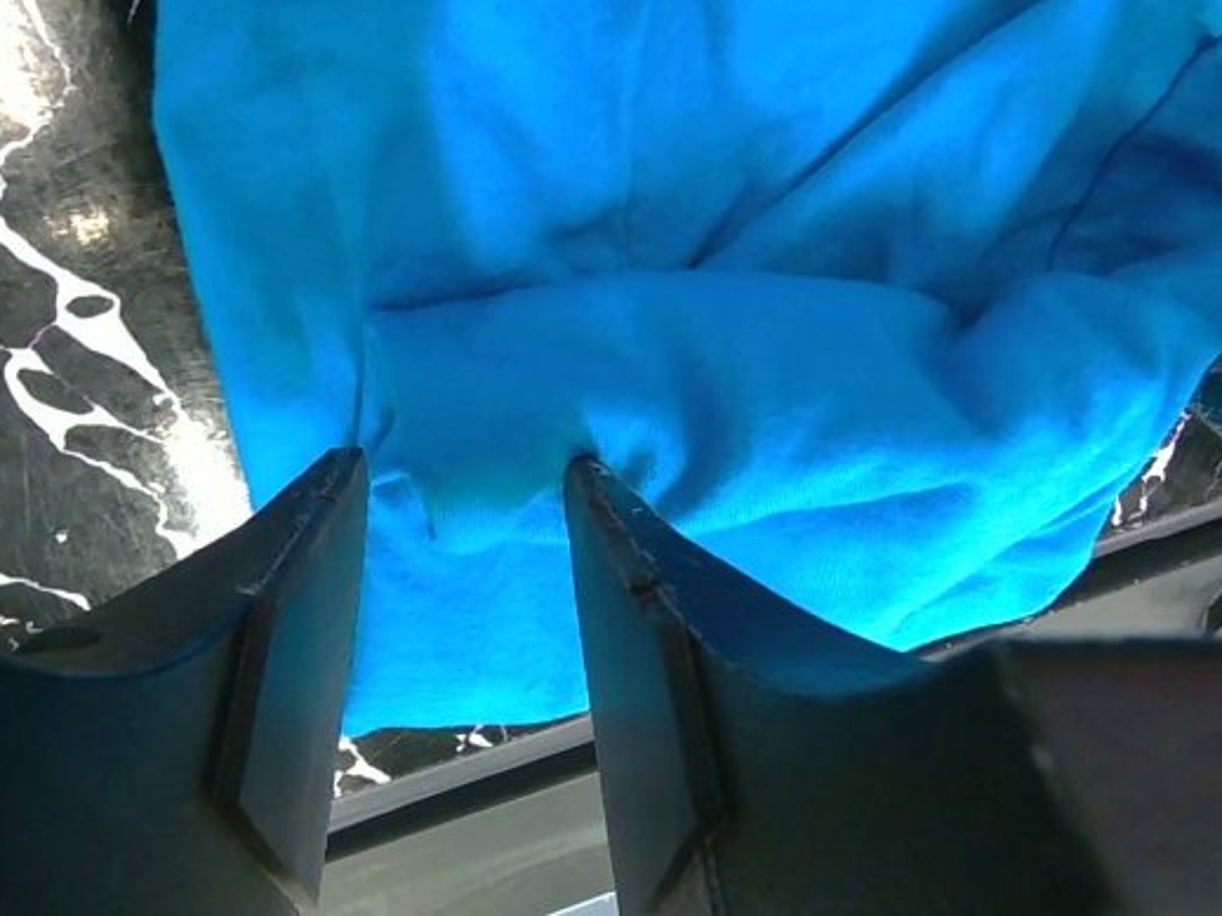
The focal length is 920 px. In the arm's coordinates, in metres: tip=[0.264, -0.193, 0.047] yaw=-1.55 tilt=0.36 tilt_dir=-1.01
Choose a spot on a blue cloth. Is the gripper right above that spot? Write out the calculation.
Blue cloth: at (740, 144)
Spot straight below the gripper: (467, 478)
Offset right in the picture ≈ 0.057 m
Offset up in the picture ≈ 0.040 m
Picture right, in the arm's axes = (cos(yaw), sin(yaw)) = (cos(-1.55), sin(-1.55)) = (0.021, -1.000)
Picture up, in the arm's axes = (-sin(yaw), cos(yaw)) = (1.000, 0.021)
Move = offset right × picture right + offset up × picture up = 0.057 × (0.021, -1.000) + 0.040 × (1.000, 0.021) = (0.041, -0.056) m
New position = tip + move = (0.264, -0.193) + (0.041, -0.056) = (0.305, -0.249) m
Distance to move = √(0.041² + (-0.056)²) = 0.069 m
Lined up (within 0.02 m)? 0.069 ≥ 0.02, so no
